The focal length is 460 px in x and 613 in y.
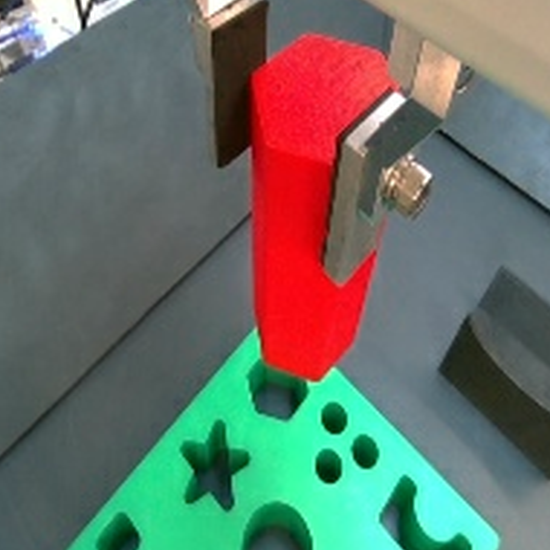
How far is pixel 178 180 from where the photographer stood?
1.559ft

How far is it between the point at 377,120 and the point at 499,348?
1.352 feet

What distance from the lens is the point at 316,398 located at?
1.244ft

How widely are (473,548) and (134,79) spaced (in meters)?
0.423

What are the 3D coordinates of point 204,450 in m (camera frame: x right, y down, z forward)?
(-0.058, 0.107, 0.364)

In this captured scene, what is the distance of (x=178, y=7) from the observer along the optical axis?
18.13 inches

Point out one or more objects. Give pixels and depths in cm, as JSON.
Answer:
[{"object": "green shape board", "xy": [299, 522], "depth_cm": 34.6}]

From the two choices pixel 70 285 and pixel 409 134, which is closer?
pixel 409 134

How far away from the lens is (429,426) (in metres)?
0.425

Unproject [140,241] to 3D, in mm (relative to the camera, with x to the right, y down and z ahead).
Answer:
(-136, -25, 454)

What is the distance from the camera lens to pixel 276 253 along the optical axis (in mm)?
145

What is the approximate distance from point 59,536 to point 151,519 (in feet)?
0.325

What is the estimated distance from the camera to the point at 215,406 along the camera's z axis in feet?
1.221

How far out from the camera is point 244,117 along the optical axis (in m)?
0.151

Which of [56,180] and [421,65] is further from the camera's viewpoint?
[56,180]

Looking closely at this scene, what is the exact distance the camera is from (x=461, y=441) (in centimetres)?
42.0

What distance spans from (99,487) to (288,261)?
1.043 ft

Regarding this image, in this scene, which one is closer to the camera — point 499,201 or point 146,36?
point 146,36
